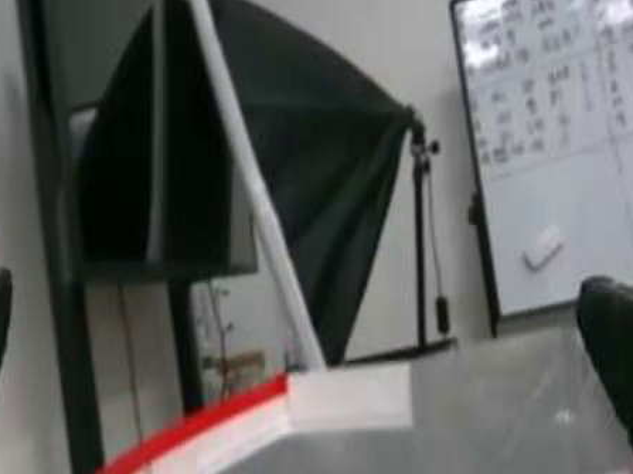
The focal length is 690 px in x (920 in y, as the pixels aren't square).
What's the camera depth reading for pixel column 485, row 79 (m)?
Answer:
The image puts pixel column 485, row 79 at a depth of 2.58m.
What's the camera depth reading for pixel column 446, row 44 (m)?
Answer:
The image puts pixel column 446, row 44 at a depth of 2.78m.
What's the camera depth reading for pixel column 36, row 378 (m)?
Answer:
The image puts pixel column 36, row 378 at a depth of 1.01m.
What's the camera depth reading for pixel column 436, row 68 (m)?
Answer:
The image puts pixel column 436, row 68 at a depth of 2.78m.
What's the camera depth reading for pixel column 540, row 253 (m)?
Answer:
The image puts pixel column 540, row 253 at a depth of 2.54m.
What's the camera depth reading for pixel column 51, row 385 (m)?
Answer:
The image puts pixel column 51, row 385 at a depth of 1.05m.
